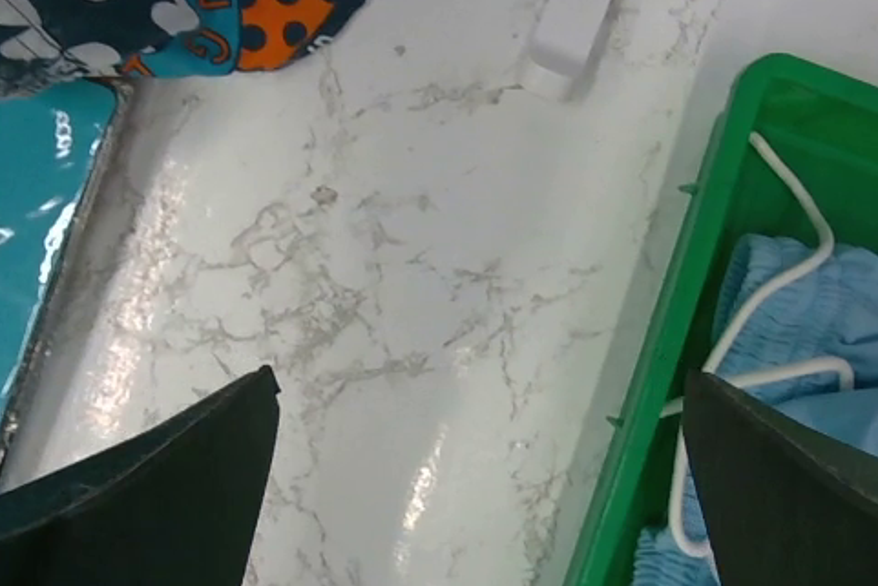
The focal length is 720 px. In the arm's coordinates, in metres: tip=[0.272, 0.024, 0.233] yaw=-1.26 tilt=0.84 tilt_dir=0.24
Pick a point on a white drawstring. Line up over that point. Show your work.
White drawstring: at (822, 364)
Going straight down, the gripper lands at: (450, 316)
Offset right in the picture ≈ 0.164 m
Offset up in the picture ≈ -0.020 m
Picture right, in the arm's axes = (cos(yaw), sin(yaw)) = (cos(-1.26), sin(-1.26)) = (0.306, -0.952)
Picture up, in the arm's axes = (-sin(yaw), cos(yaw)) = (0.952, 0.306)
Move = offset right × picture right + offset up × picture up = 0.164 × (0.306, -0.952) + (-0.020) × (0.952, 0.306) = (0.031, -0.162) m
New position = tip + move = (0.272, 0.024) + (0.031, -0.162) = (0.303, -0.138) m
Distance to move = √(0.031² + (-0.162)²) = 0.165 m
Already lined up (within 0.02 m)? 0.165 ≥ 0.02, so no
